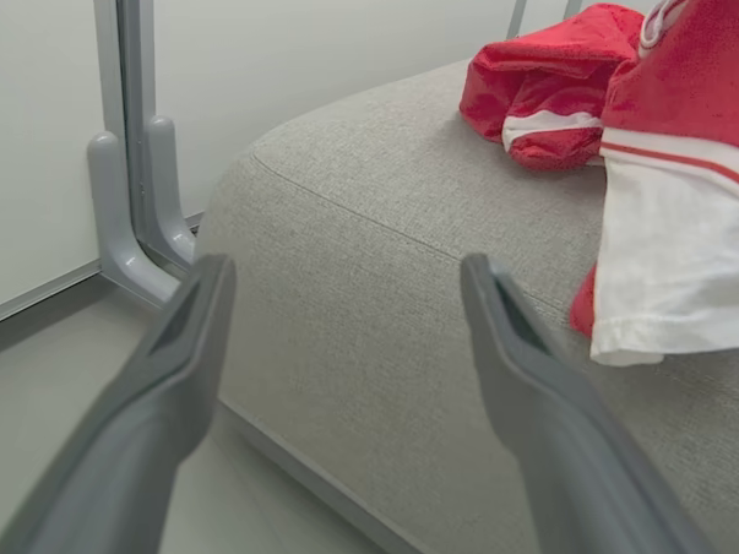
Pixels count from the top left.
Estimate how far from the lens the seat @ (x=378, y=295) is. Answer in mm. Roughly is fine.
387 mm
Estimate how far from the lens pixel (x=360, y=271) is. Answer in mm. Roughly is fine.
393 mm
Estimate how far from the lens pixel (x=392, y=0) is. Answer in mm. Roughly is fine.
988 mm
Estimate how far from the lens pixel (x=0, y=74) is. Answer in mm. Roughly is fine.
534 mm
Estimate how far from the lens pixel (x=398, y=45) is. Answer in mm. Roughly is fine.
1074 mm
